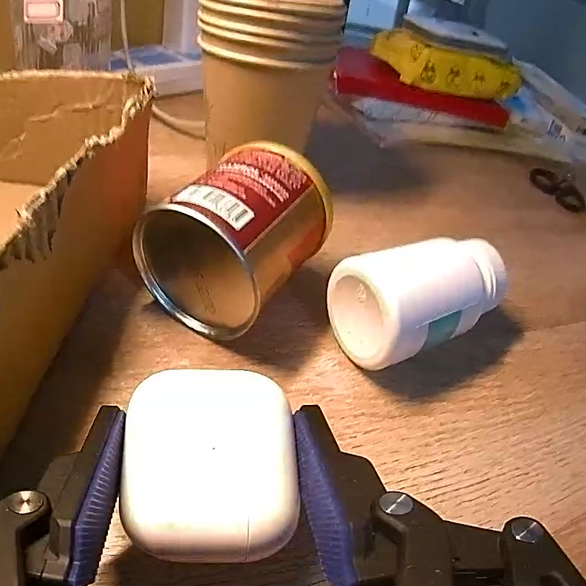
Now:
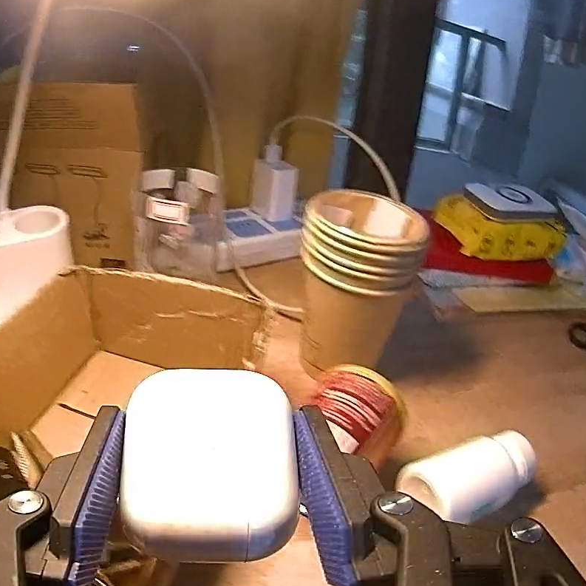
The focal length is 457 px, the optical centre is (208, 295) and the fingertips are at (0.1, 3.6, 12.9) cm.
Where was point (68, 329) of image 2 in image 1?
out of view
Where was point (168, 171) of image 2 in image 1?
out of view
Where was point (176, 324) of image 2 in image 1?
[50, 127]
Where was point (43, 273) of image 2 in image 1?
out of view
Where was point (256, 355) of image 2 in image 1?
[128, 122]
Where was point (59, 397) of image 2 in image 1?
out of view
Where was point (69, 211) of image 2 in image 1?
out of view
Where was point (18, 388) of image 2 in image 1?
out of view
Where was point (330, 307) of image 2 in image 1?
[231, 86]
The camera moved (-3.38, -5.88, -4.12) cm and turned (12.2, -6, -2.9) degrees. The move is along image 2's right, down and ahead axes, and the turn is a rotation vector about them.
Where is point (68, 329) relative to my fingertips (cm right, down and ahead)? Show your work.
Match in image 1: out of view, so can't triangulate
Depth ≈ 26.6 cm
Right of the camera ≈ -8.5 cm
Down from the camera ≈ 2.0 cm
From the fingertips = (right, down, depth) - fingertips = (-8.5, 2.0, 26.6) - (0.1, 3.6, 12.9) = (-8.6, -1.6, 13.7) cm
If I closed now, would that point be between the fingertips? no
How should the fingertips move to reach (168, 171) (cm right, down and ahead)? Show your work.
Match in image 1: out of view, so can't triangulate
Depth ≈ 32.0 cm
Right of the camera ≈ -2.8 cm
Down from the camera ≈ -9.0 cm
From the fingertips = (right, down, depth) - fingertips = (-2.8, -9.0, 32.0) - (0.1, 3.6, 12.9) = (-2.9, -12.6, 19.1) cm
If I closed now, would that point be between the fingertips? no
